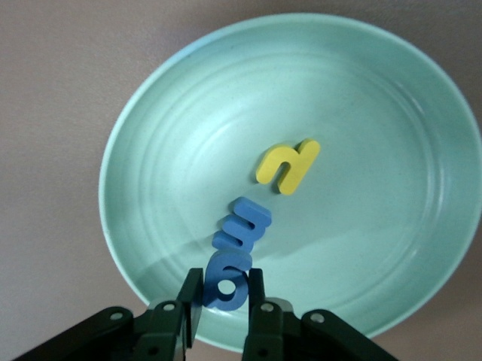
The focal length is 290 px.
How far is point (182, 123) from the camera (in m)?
0.154
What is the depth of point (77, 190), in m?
0.180
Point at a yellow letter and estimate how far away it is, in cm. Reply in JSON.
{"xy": [279, 154], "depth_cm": 15.6}
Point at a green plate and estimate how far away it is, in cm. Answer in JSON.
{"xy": [373, 231], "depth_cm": 17.9}
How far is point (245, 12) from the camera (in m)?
0.141
